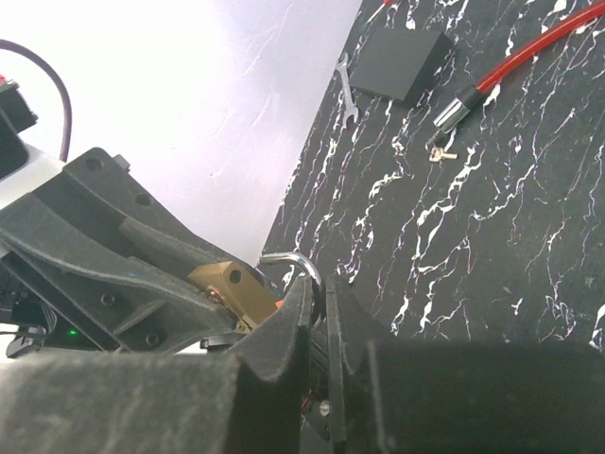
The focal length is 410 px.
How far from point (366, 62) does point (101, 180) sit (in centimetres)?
54.0

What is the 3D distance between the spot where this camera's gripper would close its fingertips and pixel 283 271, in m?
0.57

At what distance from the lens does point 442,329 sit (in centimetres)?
42.0

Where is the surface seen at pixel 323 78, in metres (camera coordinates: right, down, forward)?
(0.042, -0.291, 0.801)

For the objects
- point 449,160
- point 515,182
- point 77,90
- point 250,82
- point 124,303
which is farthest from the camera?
point 250,82

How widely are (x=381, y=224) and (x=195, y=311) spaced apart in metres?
0.40

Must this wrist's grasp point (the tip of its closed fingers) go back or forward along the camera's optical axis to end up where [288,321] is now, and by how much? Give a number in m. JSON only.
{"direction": "back", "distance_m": 0.053}

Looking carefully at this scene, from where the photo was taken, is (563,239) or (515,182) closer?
(563,239)

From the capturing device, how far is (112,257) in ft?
0.61

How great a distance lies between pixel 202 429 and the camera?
0.100 feet

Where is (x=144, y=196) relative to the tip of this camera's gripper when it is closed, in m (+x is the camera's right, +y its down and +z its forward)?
(-0.081, -0.035, 0.063)

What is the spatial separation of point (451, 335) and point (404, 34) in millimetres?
433

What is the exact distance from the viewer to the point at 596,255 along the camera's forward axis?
32.2cm

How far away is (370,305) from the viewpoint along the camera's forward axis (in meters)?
0.52

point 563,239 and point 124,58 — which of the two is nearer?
point 563,239

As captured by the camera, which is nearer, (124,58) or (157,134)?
(124,58)

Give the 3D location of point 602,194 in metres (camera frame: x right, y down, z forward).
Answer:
(0.256, -0.028, 0.332)

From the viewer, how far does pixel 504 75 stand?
1.472ft

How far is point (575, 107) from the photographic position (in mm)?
374

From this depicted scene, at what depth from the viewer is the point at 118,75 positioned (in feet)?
2.20

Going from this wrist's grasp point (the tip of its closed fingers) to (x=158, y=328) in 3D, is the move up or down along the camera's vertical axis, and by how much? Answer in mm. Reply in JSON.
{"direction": "down", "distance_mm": 32}

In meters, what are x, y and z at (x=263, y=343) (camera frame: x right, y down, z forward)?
(-0.008, 0.024, 0.084)

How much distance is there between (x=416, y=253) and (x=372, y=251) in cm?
7.5

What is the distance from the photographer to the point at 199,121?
74.6 cm

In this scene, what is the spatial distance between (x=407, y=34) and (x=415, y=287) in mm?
368

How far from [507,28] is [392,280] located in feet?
1.08

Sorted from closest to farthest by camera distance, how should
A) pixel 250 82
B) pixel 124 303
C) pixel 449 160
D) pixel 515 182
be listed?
pixel 124 303
pixel 515 182
pixel 449 160
pixel 250 82
